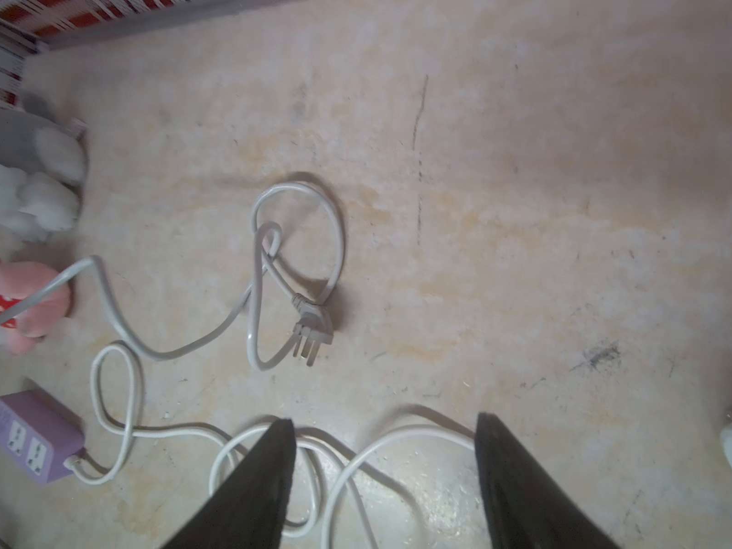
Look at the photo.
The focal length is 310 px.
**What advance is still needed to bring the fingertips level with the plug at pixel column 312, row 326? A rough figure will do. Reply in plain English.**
Along where the gripper points, the separation between its tips and the plug at pixel column 312, row 326 is 16 centimeters.

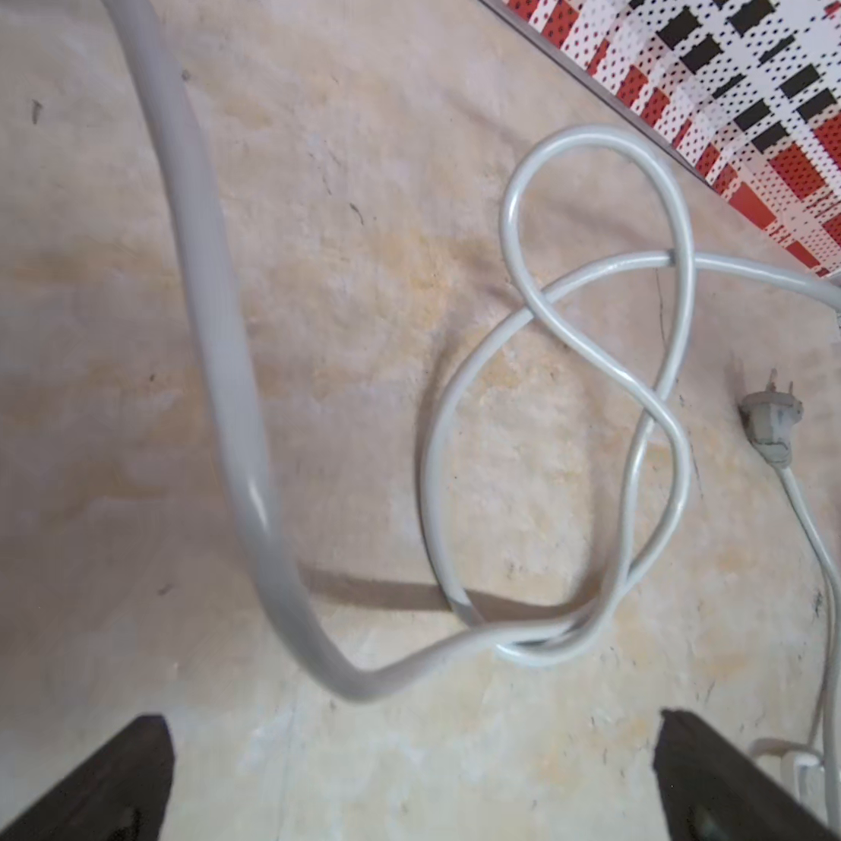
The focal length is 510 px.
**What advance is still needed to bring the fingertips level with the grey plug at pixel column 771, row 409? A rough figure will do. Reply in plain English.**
Along where the gripper points, the separation between its tips and the grey plug at pixel column 771, row 409 is 26 centimeters.

